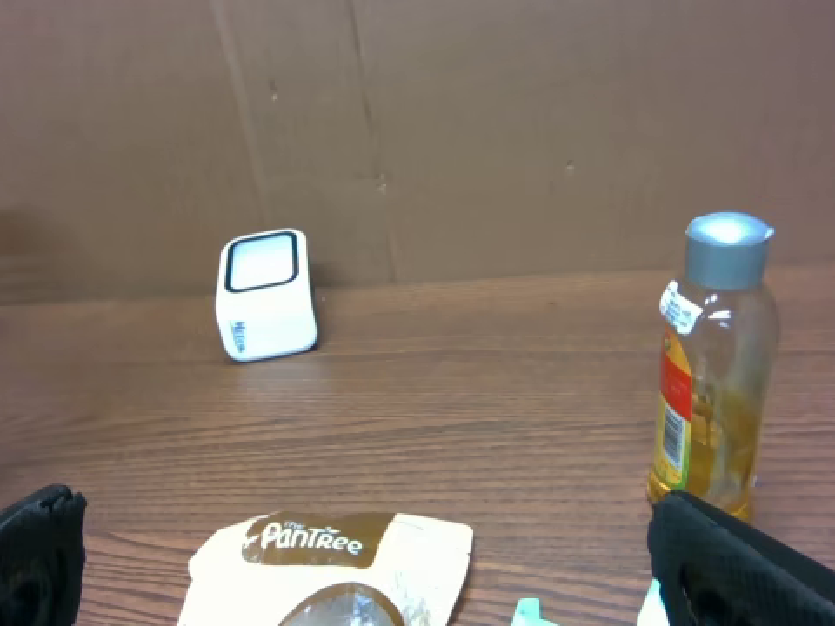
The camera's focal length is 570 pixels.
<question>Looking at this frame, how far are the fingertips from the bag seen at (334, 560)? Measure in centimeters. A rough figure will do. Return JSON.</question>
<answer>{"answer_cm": 19}</answer>
